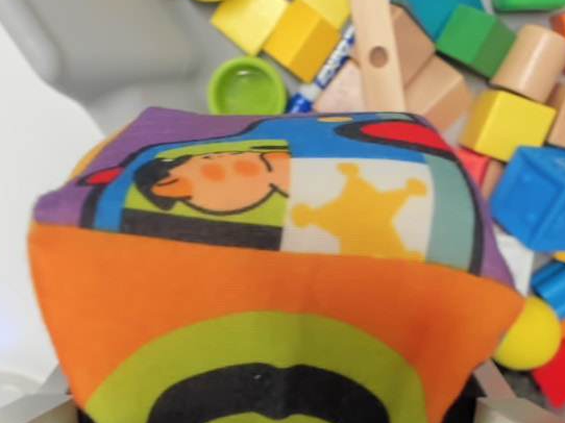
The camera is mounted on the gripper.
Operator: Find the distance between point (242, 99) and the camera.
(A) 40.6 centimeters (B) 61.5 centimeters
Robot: (A) 40.6 centimeters
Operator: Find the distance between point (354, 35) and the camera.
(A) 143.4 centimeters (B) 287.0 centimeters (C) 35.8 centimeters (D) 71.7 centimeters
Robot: (C) 35.8 centimeters
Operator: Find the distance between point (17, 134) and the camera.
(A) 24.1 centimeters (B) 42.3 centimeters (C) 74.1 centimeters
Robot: (B) 42.3 centimeters
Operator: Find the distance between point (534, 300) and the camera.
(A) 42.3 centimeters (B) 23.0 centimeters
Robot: (A) 42.3 centimeters
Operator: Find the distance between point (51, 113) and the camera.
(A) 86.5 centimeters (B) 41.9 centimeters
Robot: (B) 41.9 centimeters
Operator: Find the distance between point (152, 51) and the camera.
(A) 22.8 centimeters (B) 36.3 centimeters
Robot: (B) 36.3 centimeters
